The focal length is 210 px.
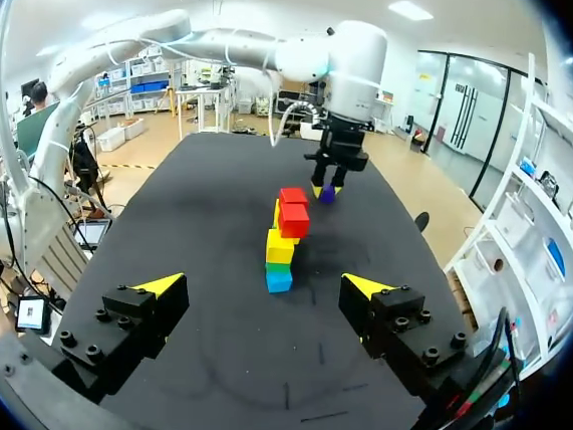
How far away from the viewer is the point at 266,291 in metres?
0.290

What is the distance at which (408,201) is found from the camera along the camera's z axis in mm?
2060

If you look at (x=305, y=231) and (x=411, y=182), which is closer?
(x=305, y=231)

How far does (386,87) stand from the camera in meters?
3.703

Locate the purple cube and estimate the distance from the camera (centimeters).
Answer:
(325,197), 47.4 centimeters

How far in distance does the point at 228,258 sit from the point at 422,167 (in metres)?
3.695

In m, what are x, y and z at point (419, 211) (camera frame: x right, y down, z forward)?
(1.420, -0.016, 1.935)

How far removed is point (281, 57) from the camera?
291mm

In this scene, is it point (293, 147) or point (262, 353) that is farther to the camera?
point (293, 147)

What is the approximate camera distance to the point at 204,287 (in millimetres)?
276

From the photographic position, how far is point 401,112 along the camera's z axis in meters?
4.057

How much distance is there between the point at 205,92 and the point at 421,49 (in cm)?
488.0

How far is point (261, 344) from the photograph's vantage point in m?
0.229

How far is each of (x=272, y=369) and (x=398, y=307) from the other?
0.695 ft

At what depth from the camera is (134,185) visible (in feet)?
5.285

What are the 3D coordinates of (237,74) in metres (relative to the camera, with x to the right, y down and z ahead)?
(-0.899, -2.664, 3.327)

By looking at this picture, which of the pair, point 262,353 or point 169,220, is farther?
point 169,220

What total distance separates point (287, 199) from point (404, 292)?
203 mm
